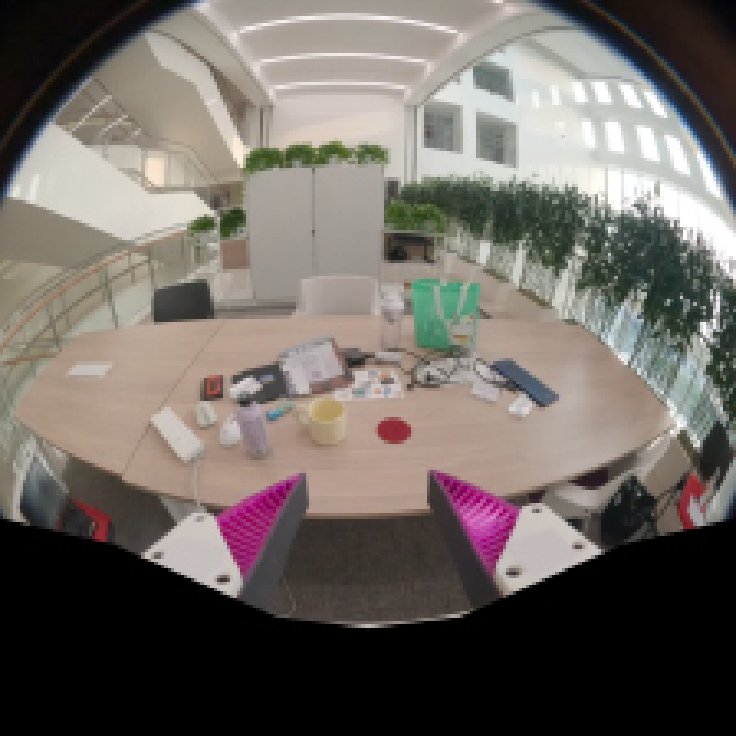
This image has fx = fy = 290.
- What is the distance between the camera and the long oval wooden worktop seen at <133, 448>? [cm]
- 57.6 cm
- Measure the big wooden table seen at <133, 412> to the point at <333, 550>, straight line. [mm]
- 1160 mm
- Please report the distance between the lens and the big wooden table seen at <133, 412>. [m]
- 0.697 m
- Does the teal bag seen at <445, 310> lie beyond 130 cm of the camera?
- nope
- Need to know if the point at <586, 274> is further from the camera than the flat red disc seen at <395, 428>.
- yep
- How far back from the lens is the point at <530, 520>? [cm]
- 8.2 cm
